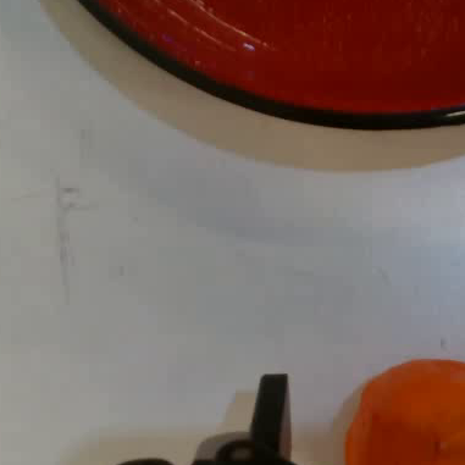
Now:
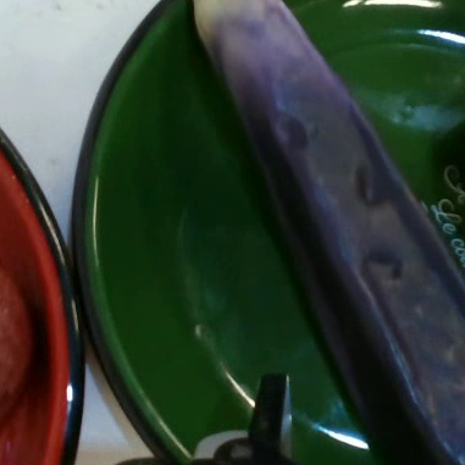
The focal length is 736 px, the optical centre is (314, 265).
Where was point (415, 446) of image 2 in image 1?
out of view
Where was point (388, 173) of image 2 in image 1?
out of view
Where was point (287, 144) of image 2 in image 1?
out of view
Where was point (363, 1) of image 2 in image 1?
out of view
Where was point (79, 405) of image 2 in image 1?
out of view
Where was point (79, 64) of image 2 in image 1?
out of view
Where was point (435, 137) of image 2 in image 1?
out of view
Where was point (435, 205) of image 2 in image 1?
out of view
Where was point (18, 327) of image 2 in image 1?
out of view
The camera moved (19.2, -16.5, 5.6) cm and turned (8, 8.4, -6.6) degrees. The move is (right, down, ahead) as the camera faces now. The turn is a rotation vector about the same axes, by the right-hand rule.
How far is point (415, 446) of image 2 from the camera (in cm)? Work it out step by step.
Match in image 1: out of view, so can't triangulate
Estimated depth ≈ 21.6 cm
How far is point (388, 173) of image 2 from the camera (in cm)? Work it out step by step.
Match in image 1: out of view, so can't triangulate
Estimated depth ≈ 22.7 cm
